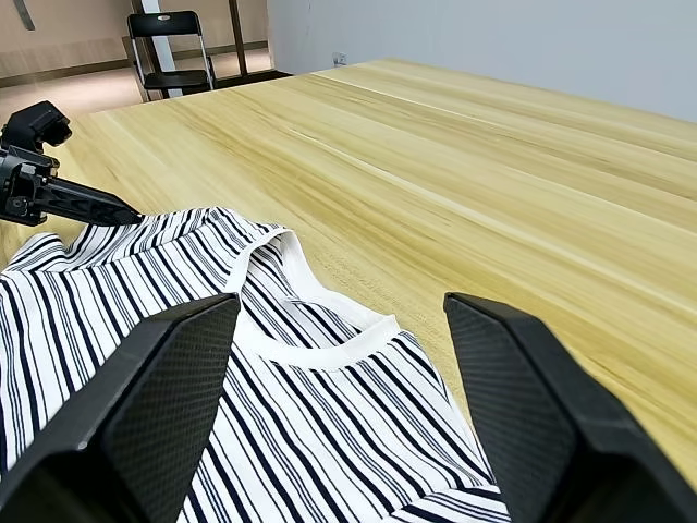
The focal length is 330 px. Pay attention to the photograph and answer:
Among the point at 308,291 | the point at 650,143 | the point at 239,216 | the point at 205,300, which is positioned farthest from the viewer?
the point at 650,143

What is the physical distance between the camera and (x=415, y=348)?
0.689ft

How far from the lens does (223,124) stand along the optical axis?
1.834 feet

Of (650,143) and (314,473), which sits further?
(650,143)

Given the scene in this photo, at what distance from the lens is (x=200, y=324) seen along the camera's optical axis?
0.263 ft

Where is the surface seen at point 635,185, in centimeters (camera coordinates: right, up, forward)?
(34.0, 11.2, 38.8)

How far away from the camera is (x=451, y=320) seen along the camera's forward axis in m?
0.100

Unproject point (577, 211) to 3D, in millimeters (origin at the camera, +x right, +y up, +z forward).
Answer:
(242, 72, 348)

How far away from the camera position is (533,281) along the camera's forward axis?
272 millimetres

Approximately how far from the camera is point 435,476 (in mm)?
165

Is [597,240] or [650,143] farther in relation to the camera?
[650,143]

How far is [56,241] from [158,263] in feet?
0.326

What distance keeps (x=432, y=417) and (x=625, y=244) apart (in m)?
0.267

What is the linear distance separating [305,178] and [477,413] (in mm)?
376

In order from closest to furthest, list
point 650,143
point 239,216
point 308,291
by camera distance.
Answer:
point 308,291, point 239,216, point 650,143

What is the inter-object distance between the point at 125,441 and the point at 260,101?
2.362 ft

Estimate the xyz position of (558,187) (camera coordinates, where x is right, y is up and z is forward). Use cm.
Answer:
(24.6, 10.8, 38.6)

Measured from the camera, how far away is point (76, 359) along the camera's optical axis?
0.701 ft

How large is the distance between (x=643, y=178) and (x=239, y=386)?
1.669ft

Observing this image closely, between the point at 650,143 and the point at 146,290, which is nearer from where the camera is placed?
the point at 146,290

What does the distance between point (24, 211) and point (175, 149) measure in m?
0.251

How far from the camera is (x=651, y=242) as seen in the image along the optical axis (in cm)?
30.8

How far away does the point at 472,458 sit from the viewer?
17.1cm
